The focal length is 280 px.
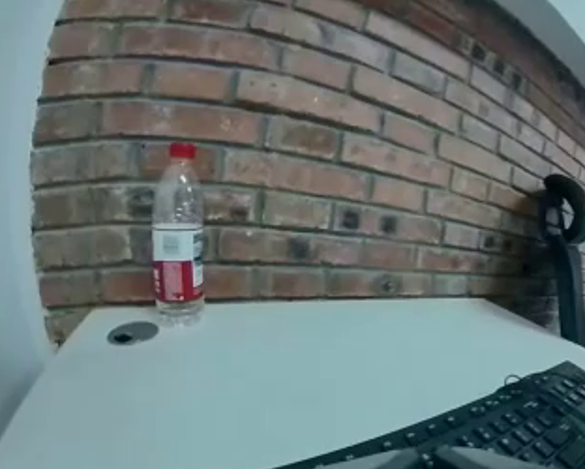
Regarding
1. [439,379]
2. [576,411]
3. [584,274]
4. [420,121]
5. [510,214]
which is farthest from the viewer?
[584,274]

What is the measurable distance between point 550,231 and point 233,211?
0.739m

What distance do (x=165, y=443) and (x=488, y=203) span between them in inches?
27.58

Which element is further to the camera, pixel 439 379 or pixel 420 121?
pixel 420 121

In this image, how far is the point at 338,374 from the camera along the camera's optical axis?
0.916 feet

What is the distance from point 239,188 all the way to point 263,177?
4.0 cm

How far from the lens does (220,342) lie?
1.153 ft

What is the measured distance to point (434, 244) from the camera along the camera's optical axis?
54.6 cm

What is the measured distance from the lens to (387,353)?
320 mm

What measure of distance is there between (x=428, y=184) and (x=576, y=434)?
1.625 ft

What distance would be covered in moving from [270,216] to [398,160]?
0.246 metres

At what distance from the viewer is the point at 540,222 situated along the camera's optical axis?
0.574 metres

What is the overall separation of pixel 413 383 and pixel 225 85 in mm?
478

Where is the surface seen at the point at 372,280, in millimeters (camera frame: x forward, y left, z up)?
(528, -147, -84)

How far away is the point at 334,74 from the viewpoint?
1.539ft

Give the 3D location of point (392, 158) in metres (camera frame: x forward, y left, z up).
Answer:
(0.506, -0.170, 0.144)

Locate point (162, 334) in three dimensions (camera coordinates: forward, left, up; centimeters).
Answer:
(36.6, 17.2, -11.6)

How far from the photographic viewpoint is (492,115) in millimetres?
532

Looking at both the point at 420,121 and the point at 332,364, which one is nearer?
the point at 332,364

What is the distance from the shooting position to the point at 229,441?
0.191 m

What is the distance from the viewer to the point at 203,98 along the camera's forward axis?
44.2 cm

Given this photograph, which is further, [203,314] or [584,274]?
[584,274]

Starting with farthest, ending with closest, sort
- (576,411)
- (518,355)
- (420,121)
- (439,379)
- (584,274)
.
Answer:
(584,274)
(420,121)
(518,355)
(439,379)
(576,411)
